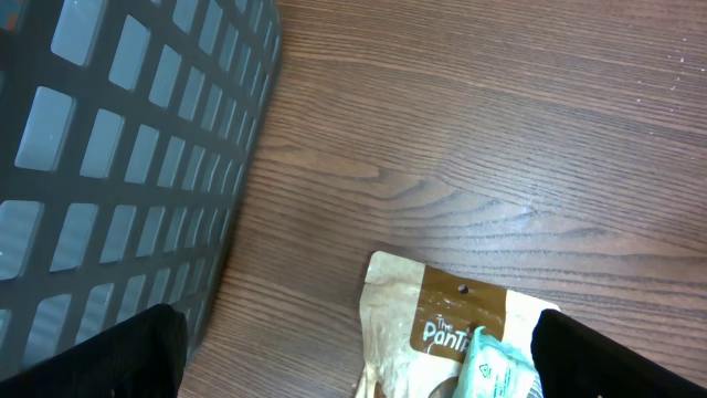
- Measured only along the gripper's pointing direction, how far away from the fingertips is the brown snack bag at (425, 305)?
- approximately 14.1 cm
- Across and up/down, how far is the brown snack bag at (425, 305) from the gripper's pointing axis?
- right by 5.6 cm and down by 12.2 cm
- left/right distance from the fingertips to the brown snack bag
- right by 5.6 cm
